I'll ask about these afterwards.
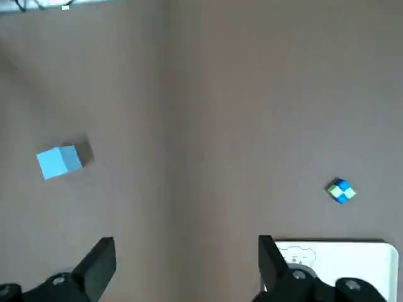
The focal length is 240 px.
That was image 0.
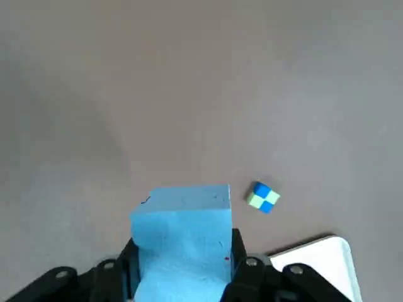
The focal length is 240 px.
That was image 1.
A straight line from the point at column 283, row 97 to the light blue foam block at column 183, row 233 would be 0.342 m long.
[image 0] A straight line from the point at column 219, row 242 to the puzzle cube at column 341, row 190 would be 0.305 m long.
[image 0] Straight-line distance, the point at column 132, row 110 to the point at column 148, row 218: 0.267 m.
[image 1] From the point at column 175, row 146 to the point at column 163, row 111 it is 0.061 m.
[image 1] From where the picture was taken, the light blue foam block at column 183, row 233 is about 0.125 m away.
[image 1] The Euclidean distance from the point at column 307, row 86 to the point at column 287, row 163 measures 0.134 m.
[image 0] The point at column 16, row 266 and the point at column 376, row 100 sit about 0.974 m from each other.
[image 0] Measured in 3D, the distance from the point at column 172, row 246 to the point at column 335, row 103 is 0.511 m.
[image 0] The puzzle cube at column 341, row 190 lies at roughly 0.546 m from the camera.
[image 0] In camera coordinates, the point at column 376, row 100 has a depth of 0.543 m.
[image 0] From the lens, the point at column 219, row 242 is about 0.593 m away.
